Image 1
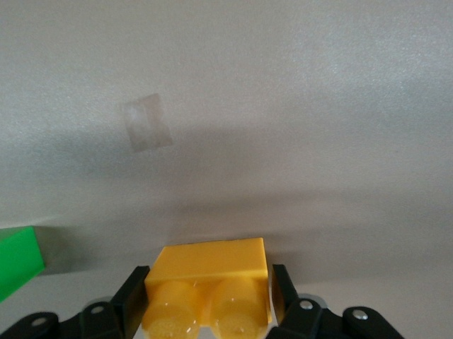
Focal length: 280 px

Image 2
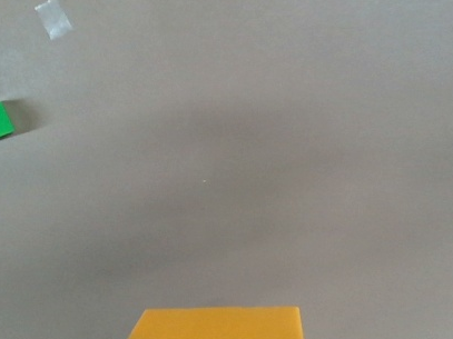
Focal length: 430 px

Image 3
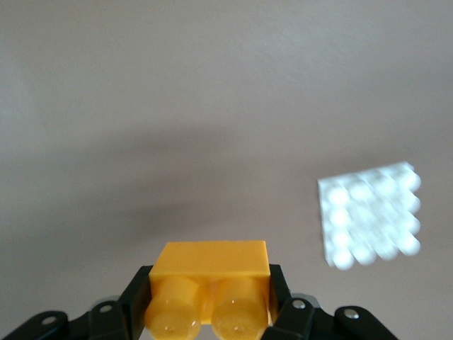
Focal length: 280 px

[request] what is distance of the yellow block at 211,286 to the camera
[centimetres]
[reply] About 13 centimeters
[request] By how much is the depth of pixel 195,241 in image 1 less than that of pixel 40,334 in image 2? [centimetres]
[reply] 35 centimeters
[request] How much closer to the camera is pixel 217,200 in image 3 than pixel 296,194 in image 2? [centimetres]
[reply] 6 centimeters
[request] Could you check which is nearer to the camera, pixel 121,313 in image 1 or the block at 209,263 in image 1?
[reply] Pixel 121,313 in image 1
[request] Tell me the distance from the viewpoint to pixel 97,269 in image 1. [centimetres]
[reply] About 18 centimeters
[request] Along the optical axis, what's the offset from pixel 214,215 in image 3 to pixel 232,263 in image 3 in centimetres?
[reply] About -22 centimeters
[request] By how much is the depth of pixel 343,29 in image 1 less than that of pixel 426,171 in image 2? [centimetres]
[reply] 26 centimeters
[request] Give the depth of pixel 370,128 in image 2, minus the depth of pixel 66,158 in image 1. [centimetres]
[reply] 23 centimeters
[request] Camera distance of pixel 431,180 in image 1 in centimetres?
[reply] About 16 centimeters
